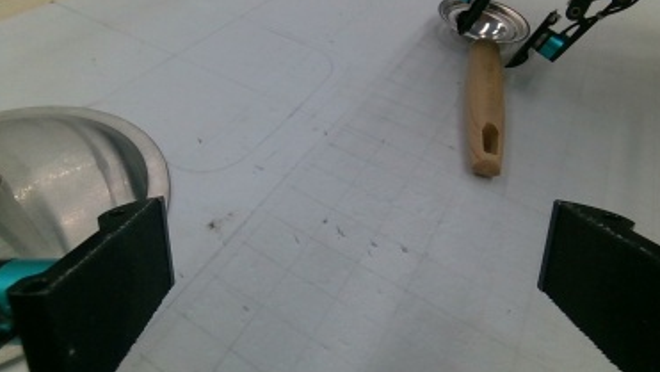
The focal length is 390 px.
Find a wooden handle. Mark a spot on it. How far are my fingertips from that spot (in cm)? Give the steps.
Where the fingertips would meet: at (349, 218), depth ~ 11.4 cm
Wooden handle: at (484, 102), depth ~ 23.3 cm
Forward = object depth - fingertip depth = 23.3 - 11.4 = 11.9 cm
Right of the fingertips ~ 9.2 cm
Down from the fingertips ~ -6.2 cm
Total distance = sqrt(forward**2 + right**2 + down**2) = sqrt(11.9**2 + 9.2**2 + (-6.2)**2) = 16.3 cm
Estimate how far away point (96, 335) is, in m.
0.068
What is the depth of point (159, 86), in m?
0.245
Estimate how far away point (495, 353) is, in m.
0.151
